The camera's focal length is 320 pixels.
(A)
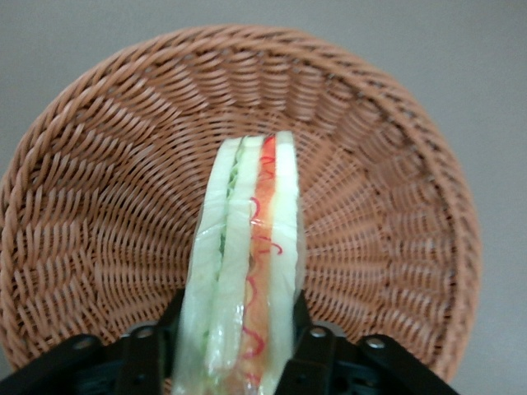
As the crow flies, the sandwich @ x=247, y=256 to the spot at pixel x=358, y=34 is 189mm.
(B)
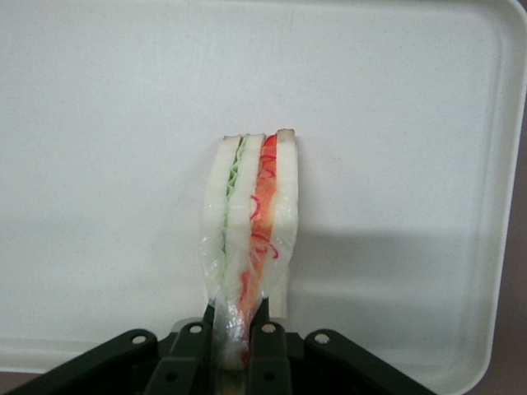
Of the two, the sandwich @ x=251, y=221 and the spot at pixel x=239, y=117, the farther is the spot at pixel x=239, y=117.
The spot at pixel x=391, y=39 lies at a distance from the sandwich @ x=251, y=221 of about 152mm.
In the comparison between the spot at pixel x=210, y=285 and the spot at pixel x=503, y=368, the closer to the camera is the spot at pixel x=210, y=285.
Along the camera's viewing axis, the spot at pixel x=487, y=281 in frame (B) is 217mm out.
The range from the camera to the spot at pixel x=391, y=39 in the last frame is 204mm.
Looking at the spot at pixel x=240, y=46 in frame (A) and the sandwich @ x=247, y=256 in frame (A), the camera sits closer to the sandwich @ x=247, y=256 in frame (A).
